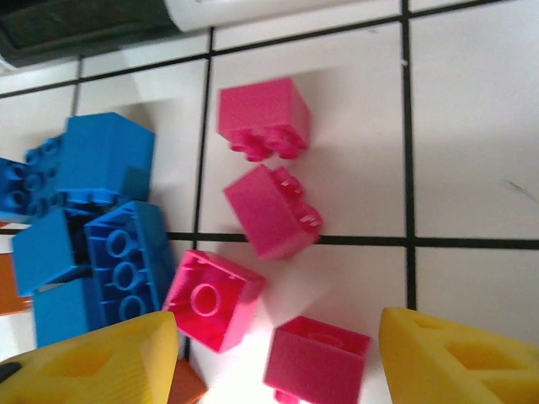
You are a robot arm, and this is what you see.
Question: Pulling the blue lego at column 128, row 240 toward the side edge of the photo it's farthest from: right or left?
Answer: right

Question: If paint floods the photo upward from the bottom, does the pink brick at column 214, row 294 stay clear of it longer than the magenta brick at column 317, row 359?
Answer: yes

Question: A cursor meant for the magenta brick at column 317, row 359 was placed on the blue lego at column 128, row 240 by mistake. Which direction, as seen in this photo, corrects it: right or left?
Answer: right

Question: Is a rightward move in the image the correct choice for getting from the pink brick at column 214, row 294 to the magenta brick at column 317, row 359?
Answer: yes

